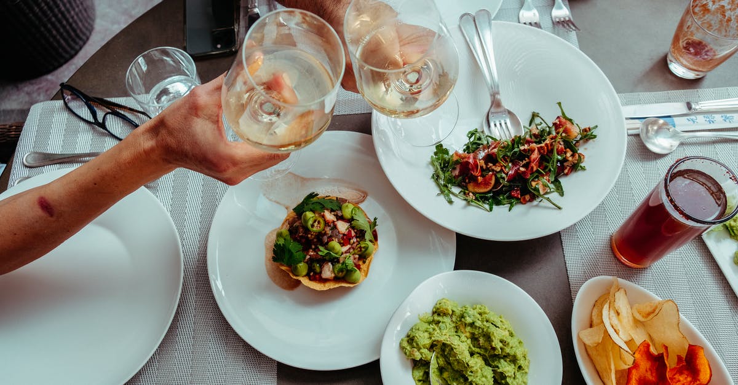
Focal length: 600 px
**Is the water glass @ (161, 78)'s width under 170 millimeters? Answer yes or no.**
Yes.

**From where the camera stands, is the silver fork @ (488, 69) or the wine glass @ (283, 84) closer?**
wine glass

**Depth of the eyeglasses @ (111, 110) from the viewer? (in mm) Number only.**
723

